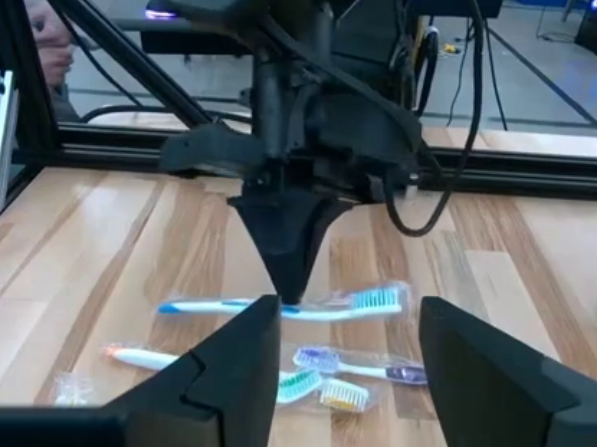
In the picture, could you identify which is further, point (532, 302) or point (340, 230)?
point (340, 230)

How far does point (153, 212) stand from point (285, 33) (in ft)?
0.852

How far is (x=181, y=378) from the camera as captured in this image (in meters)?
0.067

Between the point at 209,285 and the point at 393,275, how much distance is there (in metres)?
0.161

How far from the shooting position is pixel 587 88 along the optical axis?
341.9 centimetres

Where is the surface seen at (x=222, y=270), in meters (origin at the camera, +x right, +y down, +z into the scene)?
(-0.066, 0.041, 0.406)

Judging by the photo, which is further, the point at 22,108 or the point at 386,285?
the point at 22,108

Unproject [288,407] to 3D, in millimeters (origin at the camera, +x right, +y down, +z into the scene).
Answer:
(-7, 121, 303)

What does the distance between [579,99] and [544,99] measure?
25.7cm

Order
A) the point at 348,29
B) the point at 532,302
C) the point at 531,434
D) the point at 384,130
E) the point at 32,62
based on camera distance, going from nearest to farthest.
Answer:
1. the point at 531,434
2. the point at 384,130
3. the point at 532,302
4. the point at 348,29
5. the point at 32,62

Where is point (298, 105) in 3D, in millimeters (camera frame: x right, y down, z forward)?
(0, -72, 287)

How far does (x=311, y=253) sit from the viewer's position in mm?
309

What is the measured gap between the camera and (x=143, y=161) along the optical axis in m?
0.526

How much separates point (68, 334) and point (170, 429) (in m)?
0.342

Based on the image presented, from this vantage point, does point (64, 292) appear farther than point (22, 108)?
No

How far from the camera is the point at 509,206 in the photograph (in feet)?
1.687

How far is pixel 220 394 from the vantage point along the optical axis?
63 mm

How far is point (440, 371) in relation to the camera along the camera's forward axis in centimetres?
8.9

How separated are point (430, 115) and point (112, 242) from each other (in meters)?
2.733

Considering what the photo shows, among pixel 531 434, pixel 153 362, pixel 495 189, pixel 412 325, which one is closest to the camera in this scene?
pixel 531 434

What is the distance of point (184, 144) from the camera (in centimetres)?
24.6

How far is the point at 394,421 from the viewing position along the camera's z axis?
298 mm

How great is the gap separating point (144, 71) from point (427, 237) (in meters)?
0.326
